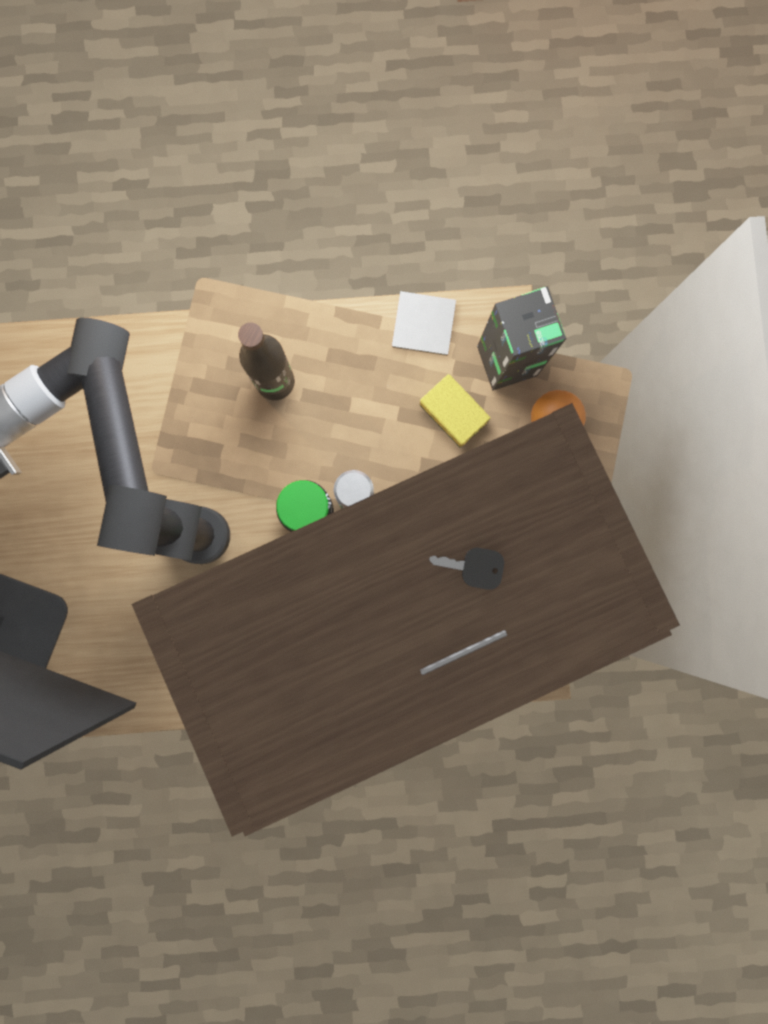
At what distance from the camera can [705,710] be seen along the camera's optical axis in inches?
77.13

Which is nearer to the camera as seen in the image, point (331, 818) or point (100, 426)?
point (100, 426)

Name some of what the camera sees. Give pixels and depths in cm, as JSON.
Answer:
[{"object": "box", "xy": [520, 338], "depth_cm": 100.6}, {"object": "sponge", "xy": [454, 410], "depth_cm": 116.1}]

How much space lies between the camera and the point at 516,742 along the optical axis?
6.397 feet

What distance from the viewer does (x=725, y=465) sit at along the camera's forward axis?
117.7 centimetres

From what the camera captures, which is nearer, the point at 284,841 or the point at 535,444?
the point at 535,444

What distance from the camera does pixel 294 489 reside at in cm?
108.6

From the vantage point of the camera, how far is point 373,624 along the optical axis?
1.695ft

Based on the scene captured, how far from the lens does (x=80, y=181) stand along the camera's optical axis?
2058 mm

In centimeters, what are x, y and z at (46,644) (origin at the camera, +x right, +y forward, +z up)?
(-49.2, 115.2, -19.3)

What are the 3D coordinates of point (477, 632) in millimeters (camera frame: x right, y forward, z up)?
(61, 517, -79)

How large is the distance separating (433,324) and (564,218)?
3.501ft

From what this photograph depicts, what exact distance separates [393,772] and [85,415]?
118.5cm

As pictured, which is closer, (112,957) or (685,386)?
(685,386)

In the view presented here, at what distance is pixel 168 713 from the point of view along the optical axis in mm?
1155

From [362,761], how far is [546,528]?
19.3cm

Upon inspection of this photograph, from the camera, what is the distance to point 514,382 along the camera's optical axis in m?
1.185

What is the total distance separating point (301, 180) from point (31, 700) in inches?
62.75
